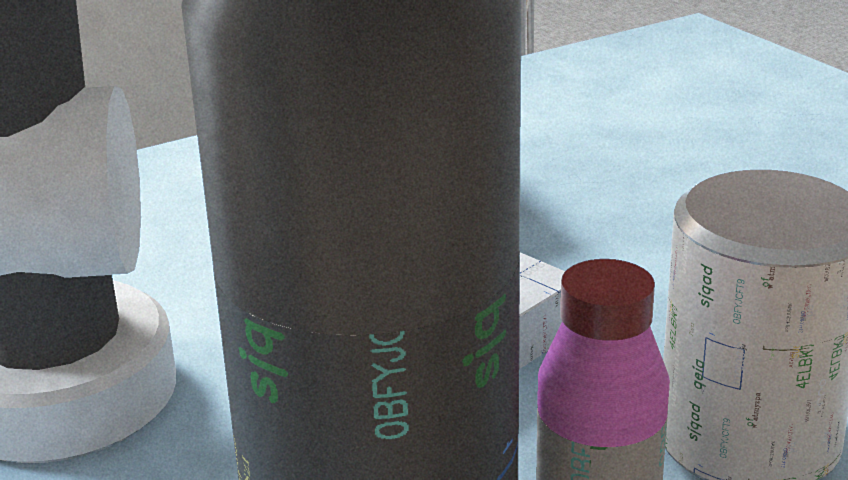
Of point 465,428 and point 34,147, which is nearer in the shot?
point 465,428

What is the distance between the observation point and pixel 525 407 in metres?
0.571

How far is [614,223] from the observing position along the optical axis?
2.358ft

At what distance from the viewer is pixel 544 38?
3.568 m

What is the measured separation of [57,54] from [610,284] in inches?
9.34

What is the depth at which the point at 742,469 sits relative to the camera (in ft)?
1.665

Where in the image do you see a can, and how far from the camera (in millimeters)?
(758, 327), 477 millimeters

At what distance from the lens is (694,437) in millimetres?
514

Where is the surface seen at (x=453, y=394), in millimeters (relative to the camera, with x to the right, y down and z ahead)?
(8, 42, 357)

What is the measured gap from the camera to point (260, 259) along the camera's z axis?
1.109ft

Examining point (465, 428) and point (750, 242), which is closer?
point (465, 428)

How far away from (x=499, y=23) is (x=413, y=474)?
127 mm

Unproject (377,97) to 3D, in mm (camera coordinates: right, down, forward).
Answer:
(-11, -34, 309)

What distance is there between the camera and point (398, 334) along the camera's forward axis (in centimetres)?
34.1

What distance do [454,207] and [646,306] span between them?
0.110 metres

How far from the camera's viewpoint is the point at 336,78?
0.306 metres

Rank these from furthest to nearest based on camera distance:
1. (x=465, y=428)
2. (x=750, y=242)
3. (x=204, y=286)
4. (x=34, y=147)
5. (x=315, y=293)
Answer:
(x=204, y=286)
(x=34, y=147)
(x=750, y=242)
(x=465, y=428)
(x=315, y=293)

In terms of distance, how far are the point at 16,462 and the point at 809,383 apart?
32.2 centimetres
